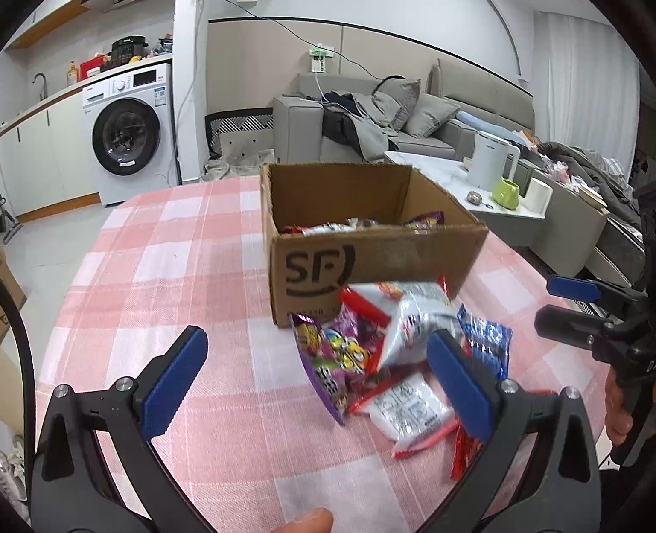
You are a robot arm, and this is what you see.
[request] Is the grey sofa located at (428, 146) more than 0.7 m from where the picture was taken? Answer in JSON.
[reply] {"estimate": true}
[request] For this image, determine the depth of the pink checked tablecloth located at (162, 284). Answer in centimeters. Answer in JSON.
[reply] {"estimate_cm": 29.5}
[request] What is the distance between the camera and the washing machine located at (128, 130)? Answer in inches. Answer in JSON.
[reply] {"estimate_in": 49.0}
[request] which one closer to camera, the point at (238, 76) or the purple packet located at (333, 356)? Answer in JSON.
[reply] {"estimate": "purple packet located at (333, 356)"}
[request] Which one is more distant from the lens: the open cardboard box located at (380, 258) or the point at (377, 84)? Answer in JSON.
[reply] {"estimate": "point at (377, 84)"}
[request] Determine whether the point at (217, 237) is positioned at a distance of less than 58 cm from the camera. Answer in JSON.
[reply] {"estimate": true}
